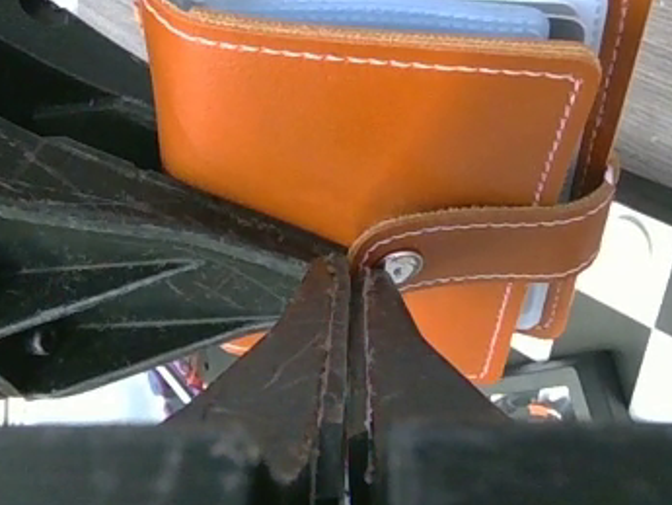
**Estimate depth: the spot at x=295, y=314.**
11.3 centimeters

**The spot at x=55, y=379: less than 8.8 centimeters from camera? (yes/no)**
no

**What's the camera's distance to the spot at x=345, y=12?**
12.5 centimeters

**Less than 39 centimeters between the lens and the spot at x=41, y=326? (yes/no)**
yes

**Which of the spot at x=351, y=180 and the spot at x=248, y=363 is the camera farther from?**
the spot at x=351, y=180

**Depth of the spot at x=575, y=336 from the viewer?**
30.6 centimeters

